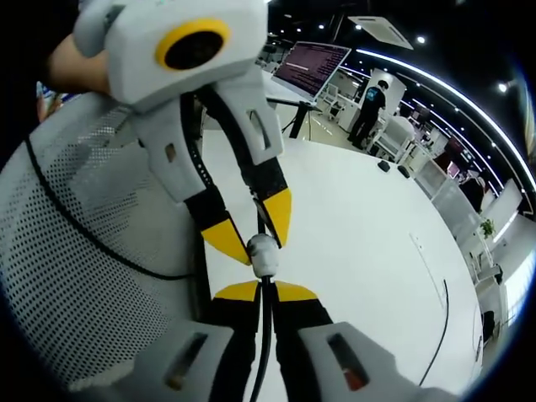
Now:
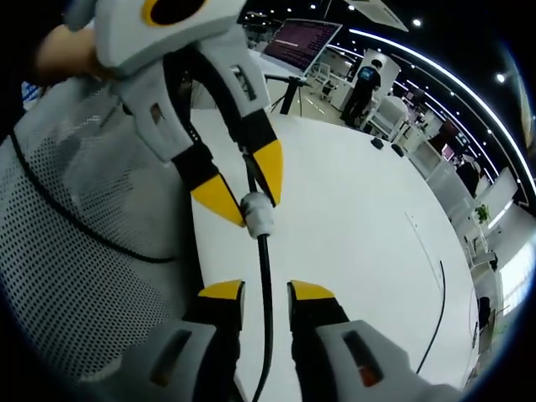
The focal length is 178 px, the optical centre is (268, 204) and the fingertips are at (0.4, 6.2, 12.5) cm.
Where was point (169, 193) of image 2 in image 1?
[177, 216]
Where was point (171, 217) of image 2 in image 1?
[179, 238]
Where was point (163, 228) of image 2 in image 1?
[170, 248]
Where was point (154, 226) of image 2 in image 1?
[162, 245]
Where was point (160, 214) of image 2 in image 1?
[168, 234]
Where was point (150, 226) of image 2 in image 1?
[158, 245]
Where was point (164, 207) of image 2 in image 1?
[172, 228]
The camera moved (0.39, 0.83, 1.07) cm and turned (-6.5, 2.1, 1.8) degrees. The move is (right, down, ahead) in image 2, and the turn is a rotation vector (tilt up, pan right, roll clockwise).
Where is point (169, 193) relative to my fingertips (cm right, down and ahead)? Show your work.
In image 1: (177, 216)
Lens distortion: too large to triangulate
Depth ≈ 25.2 cm
Right of the camera ≈ -15.7 cm
Down from the camera ≈ -1.7 cm
From the fingertips = (right, down, depth) - fingertips = (-15.7, -1.7, 25.2) - (0.4, 6.2, 12.5) = (-16.1, -7.9, 12.7) cm
Would the fingertips close on that exact spot? no
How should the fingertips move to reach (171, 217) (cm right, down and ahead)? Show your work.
In image 1: (179, 238)
Lens distortion: too large to triangulate
Depth ≈ 23.3 cm
Right of the camera ≈ -14.2 cm
Down from the camera ≈ 2.0 cm
From the fingertips = (right, down, depth) - fingertips = (-14.2, 2.0, 23.3) - (0.4, 6.2, 12.5) = (-14.6, -4.2, 10.8) cm
Would the fingertips close on that exact spot? no
